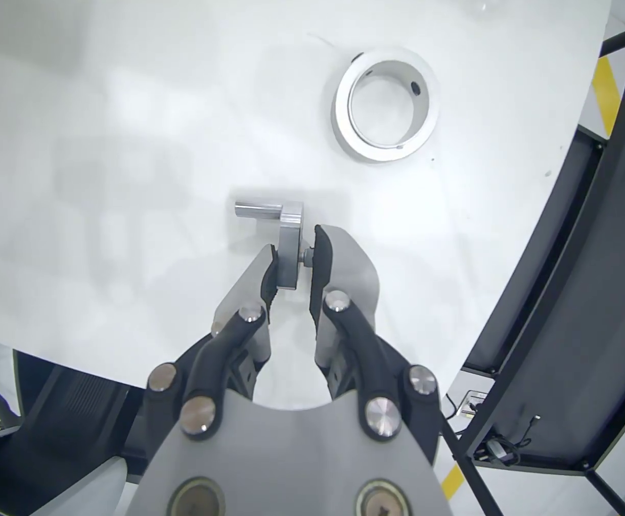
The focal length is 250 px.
<question>Need depth of the spot at pixel [52, 103] from the camera.</question>
<answer>Approx. 0.106 meters.</answer>
<question>distance camera the small metal fitting at [290, 242]</question>
<answer>Approx. 0.116 meters.</answer>
<question>Which one is closer to the lens, the spot at pixel [552, 177] or the spot at pixel [235, 390], in this image?</question>
<answer>The spot at pixel [235, 390].</answer>
